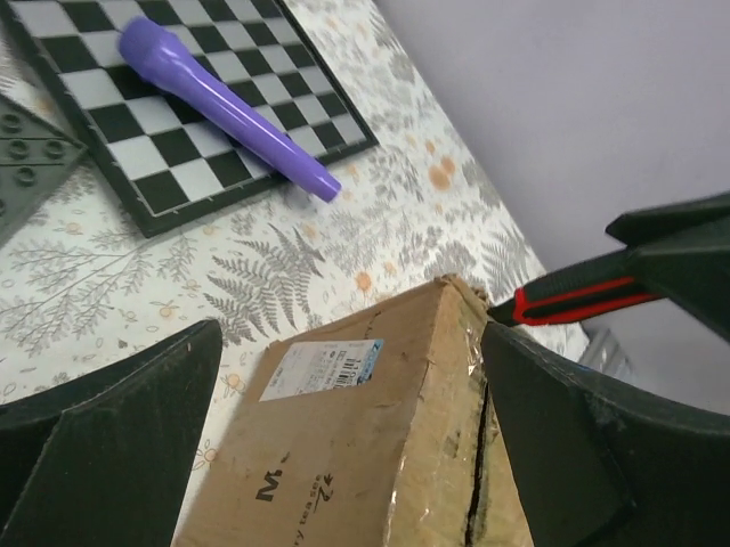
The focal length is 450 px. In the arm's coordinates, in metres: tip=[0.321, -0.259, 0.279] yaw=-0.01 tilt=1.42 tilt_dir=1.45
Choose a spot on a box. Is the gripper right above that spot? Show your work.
Box: at (361, 443)
Spot straight below the gripper: (165, 436)
Offset right in the picture ≈ 0.050 m
Offset up in the picture ≈ -0.023 m
Picture right, in the arm's axes = (cos(yaw), sin(yaw)) = (cos(-0.01), sin(-0.01)) = (1.000, -0.010)
Picture up, in the arm's axes = (-sin(yaw), cos(yaw)) = (0.010, 1.000)
Move = offset right · picture right + offset up · picture up = 0.050 · (1.000, -0.010) + (-0.023) · (0.010, 1.000) = (0.050, -0.024) m
Target = tip + move = (0.321, -0.259) + (0.050, -0.024) = (0.371, -0.283) m
Distance to move = √(0.050² + (-0.024)²) = 0.055 m
Lined up (within 0.02 m)? 0.055 ≥ 0.02, so no
